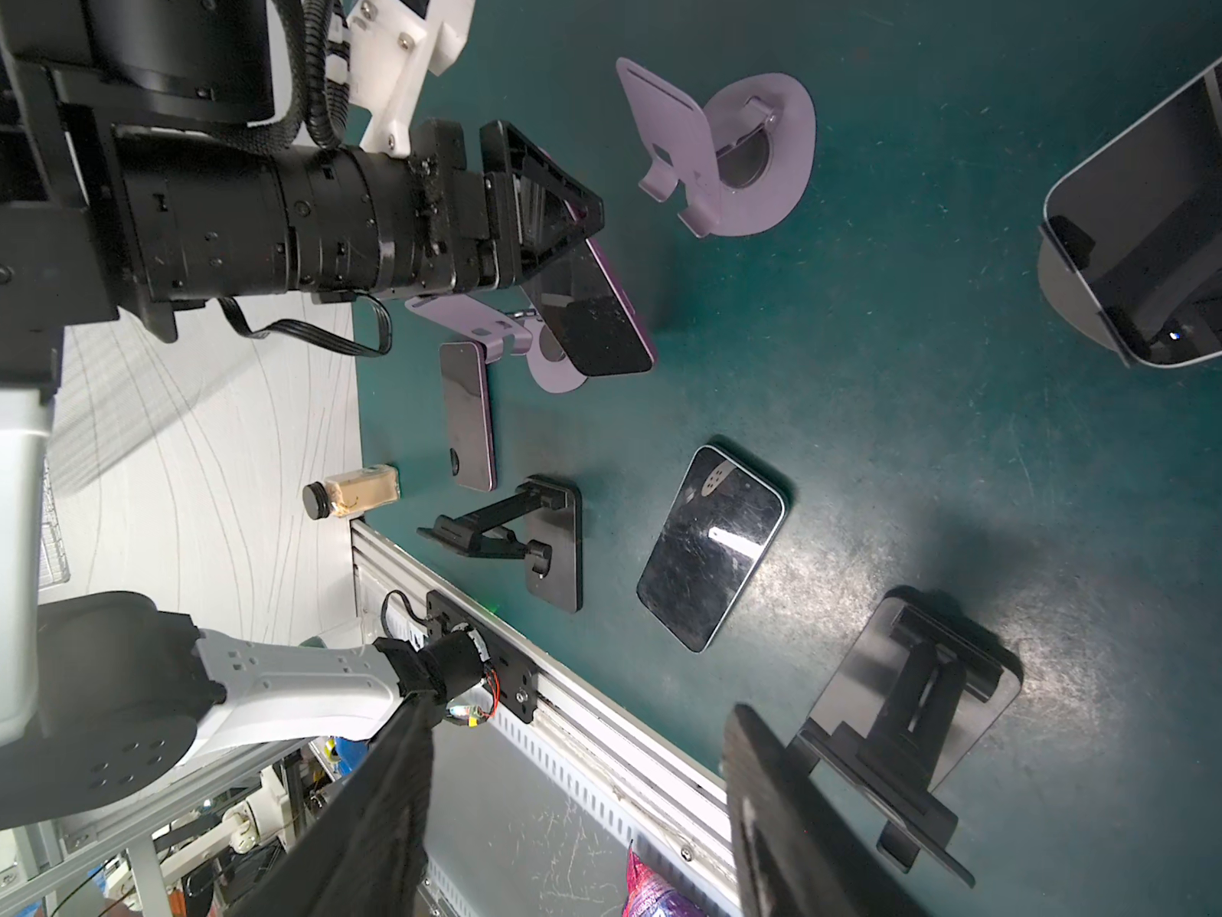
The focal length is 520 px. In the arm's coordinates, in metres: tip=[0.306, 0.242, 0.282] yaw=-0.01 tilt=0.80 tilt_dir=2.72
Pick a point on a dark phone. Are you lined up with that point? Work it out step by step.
Dark phone: pixel (1167, 220)
Where the gripper would land if lowered vertically: (906, 479)
Error right in the picture ~ 0.078 m
Error up in the picture ~ 0.107 m
Picture right, in the arm's axes = (cos(yaw), sin(yaw)) = (cos(-0.01), sin(-0.01)) = (1.000, -0.010)
Picture up, in the arm's axes = (-sin(yaw), cos(yaw)) = (0.010, 1.000)
Move = error right * picture right + error up * picture up = 0.078 * (1.000, -0.010) + 0.107 * (0.010, 1.000) = (0.079, 0.106) m
Target = tip + move = (0.306, 0.242) + (0.079, 0.106) = (0.385, 0.348) m
Length of the move = sqrt(0.079**2 + 0.106**2) = 0.132 m
Lined up (within 0.02 m)? 0.132 >= 0.02, so no
